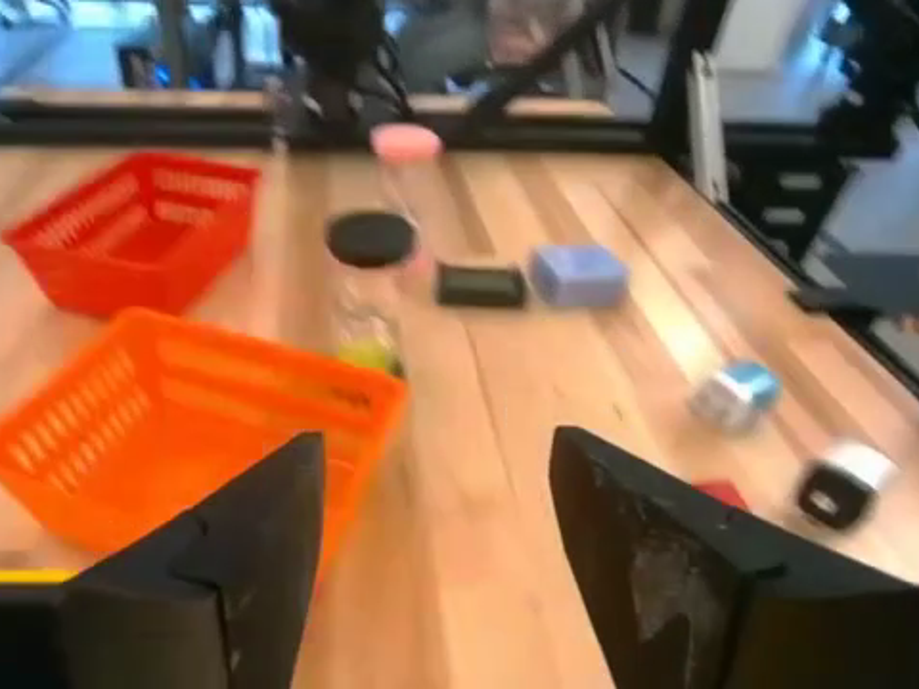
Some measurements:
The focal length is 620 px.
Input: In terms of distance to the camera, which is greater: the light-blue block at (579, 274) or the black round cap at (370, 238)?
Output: the light-blue block
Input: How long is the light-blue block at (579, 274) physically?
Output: 2.6 inches
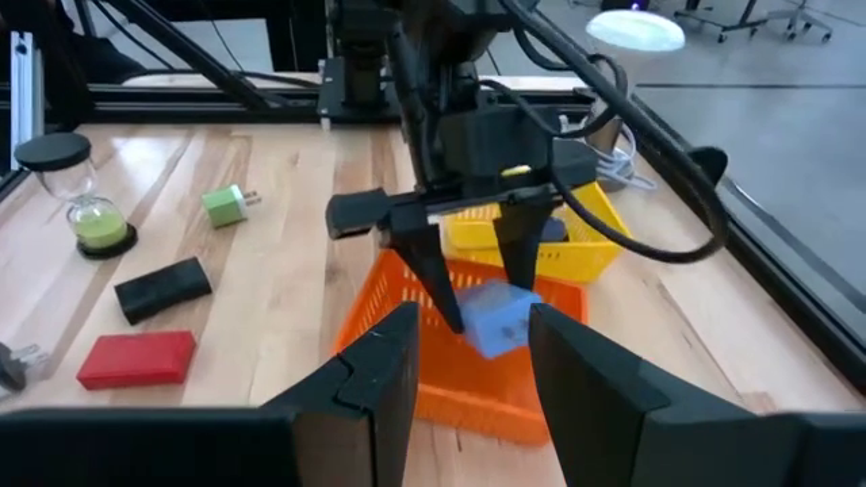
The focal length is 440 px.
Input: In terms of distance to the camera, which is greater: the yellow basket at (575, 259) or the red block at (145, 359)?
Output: the yellow basket
